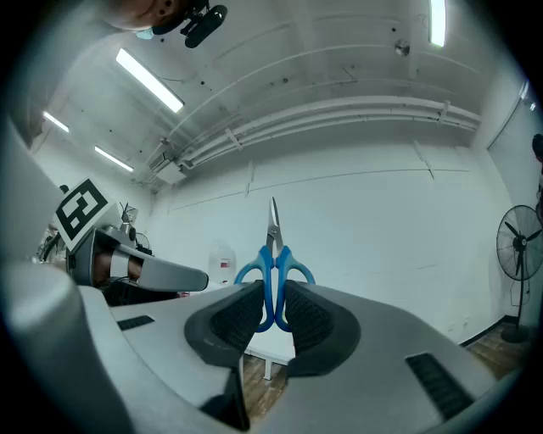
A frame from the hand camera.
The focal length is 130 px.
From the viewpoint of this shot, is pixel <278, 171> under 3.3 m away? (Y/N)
Y
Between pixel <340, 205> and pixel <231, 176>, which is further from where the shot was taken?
Pixel <231, 176>
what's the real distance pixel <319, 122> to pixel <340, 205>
1.04 m
